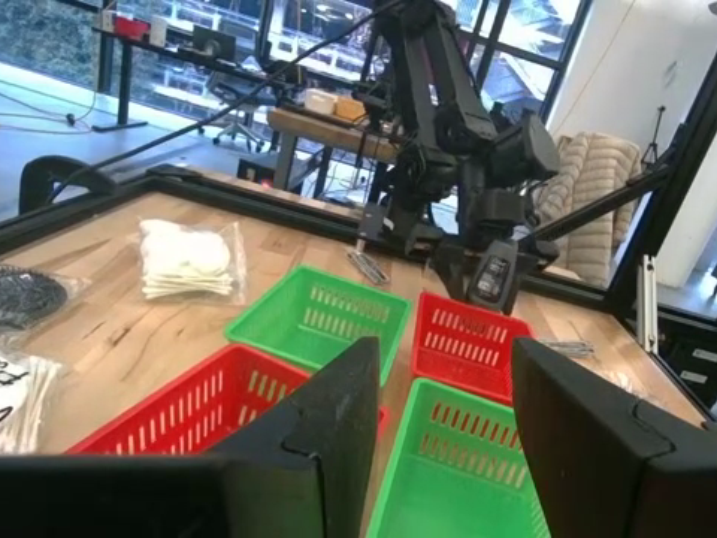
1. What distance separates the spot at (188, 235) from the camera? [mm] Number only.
488
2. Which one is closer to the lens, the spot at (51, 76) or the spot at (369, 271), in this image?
spot at (369, 271)
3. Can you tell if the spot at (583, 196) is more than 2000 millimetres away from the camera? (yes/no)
Yes.
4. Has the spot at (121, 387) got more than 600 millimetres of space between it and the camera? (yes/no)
No.
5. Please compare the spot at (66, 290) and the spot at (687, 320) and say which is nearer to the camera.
spot at (66, 290)
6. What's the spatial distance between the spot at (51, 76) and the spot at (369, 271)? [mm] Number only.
5185
